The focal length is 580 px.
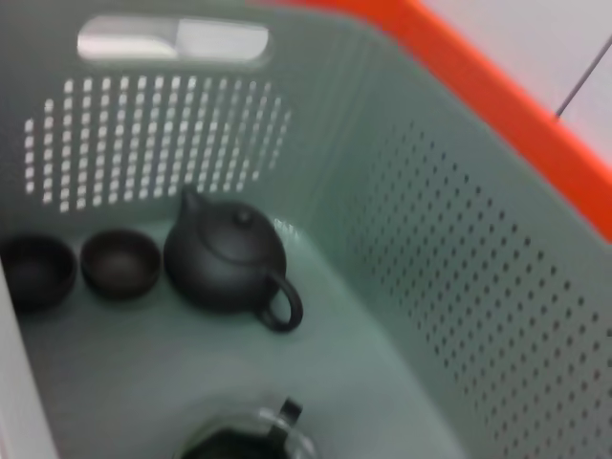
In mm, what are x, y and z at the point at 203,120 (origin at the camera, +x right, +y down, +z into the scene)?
(-70, -71, 371)

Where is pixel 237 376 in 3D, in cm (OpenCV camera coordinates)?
(-4.5, 8.7, 35.2)

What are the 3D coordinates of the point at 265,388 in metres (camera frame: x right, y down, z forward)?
(-0.028, 0.095, 0.352)

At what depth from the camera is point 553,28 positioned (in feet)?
0.989

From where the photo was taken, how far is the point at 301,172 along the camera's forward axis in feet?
1.426

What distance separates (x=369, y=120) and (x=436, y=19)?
3.01 inches

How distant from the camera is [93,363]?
327 mm

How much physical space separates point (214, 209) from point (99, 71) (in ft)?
0.355

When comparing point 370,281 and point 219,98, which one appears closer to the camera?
point 219,98

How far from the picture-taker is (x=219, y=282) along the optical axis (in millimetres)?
356

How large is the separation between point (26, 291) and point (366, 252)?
0.717 feet

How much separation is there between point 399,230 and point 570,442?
0.514 ft

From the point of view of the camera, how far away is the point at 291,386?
359mm

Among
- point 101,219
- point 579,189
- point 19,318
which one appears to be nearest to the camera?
point 579,189

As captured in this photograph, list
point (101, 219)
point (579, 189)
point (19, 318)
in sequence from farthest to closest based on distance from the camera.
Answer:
point (101, 219) → point (19, 318) → point (579, 189)

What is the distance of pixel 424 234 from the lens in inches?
14.54

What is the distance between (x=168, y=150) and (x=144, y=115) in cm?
3.3

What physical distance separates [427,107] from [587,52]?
91 millimetres

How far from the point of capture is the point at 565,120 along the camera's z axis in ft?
0.980

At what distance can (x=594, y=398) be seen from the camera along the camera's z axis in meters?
0.294

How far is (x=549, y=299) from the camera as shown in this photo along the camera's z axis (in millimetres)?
306

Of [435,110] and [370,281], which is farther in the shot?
[370,281]
